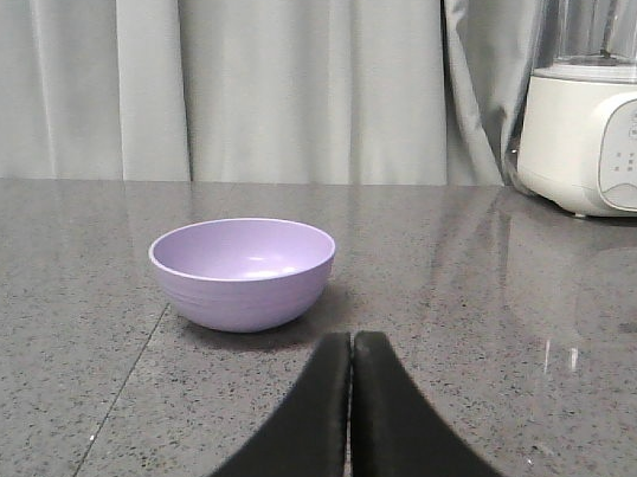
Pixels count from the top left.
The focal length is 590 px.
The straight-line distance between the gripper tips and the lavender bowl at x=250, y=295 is 26.9 centimetres.
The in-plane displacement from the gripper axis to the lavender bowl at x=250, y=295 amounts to 6.4 centimetres left and 10.6 centimetres down.
